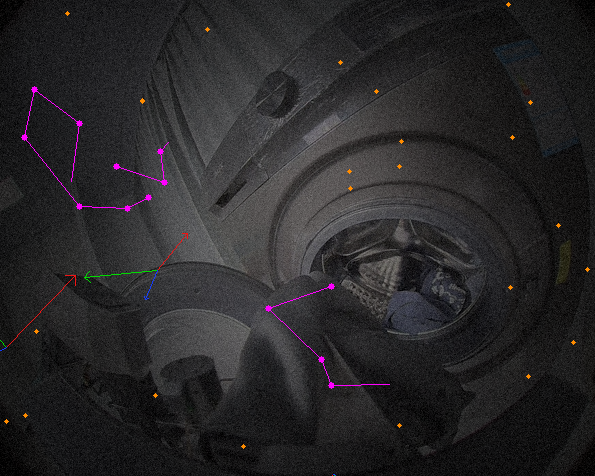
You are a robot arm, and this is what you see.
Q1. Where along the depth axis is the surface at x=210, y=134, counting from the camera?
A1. 1034 millimetres

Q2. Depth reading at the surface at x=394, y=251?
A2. 489 millimetres

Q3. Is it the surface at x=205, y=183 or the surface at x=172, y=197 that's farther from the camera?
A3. the surface at x=172, y=197

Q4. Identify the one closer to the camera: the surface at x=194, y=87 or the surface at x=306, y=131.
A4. the surface at x=306, y=131

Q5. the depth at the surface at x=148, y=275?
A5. 275 millimetres

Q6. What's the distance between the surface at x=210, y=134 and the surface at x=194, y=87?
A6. 452 millimetres

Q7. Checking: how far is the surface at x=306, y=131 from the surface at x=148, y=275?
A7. 364 millimetres

